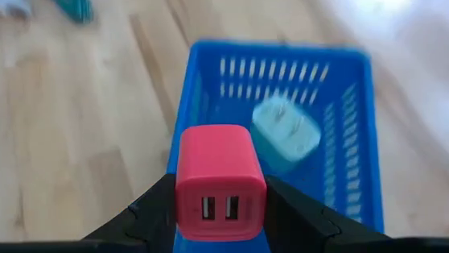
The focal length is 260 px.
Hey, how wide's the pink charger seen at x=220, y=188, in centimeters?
about 3 cm
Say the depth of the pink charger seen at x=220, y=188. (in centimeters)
about 9 cm
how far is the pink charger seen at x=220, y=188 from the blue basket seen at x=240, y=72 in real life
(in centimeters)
about 13 cm
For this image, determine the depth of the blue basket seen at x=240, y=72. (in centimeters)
about 19 cm
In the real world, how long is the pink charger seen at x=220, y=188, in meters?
about 0.05 m
